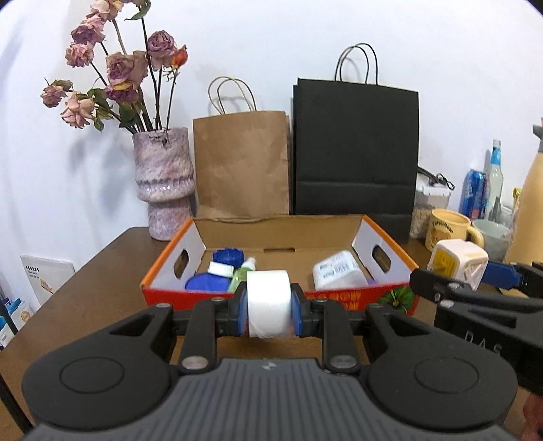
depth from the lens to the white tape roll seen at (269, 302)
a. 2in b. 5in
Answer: b
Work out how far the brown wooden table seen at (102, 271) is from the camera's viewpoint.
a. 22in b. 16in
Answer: b
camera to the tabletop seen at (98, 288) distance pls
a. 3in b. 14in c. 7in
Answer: b
